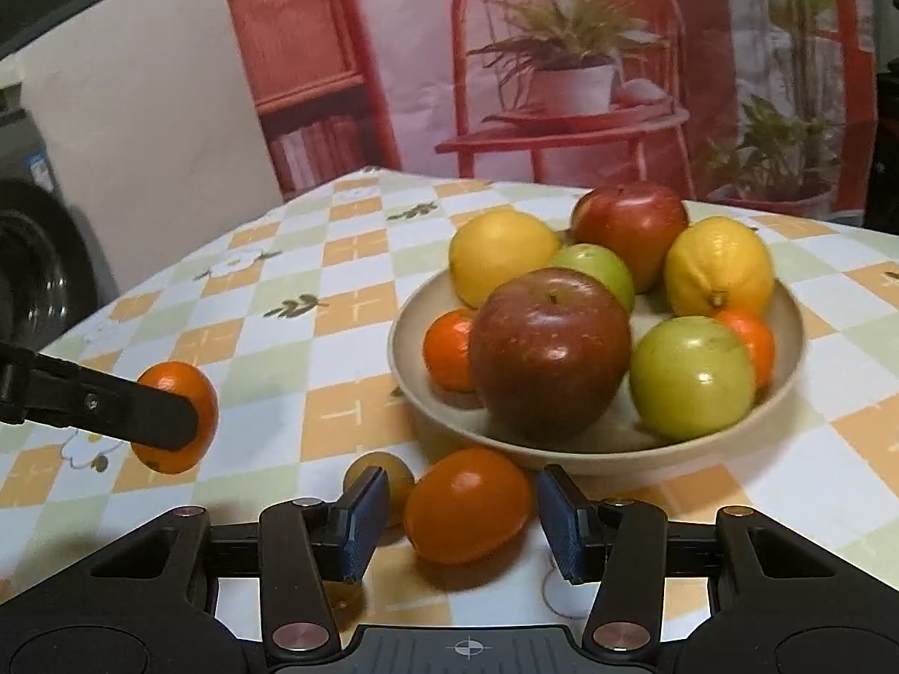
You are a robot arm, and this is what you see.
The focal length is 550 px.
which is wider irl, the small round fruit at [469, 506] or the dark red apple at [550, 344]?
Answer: dark red apple
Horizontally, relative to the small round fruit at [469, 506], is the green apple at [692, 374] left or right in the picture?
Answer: right
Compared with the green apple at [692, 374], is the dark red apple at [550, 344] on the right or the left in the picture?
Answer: left
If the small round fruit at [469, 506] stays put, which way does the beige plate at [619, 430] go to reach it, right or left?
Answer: left
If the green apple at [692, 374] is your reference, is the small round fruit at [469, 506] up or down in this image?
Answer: down
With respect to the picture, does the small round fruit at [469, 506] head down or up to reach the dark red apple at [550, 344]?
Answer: up
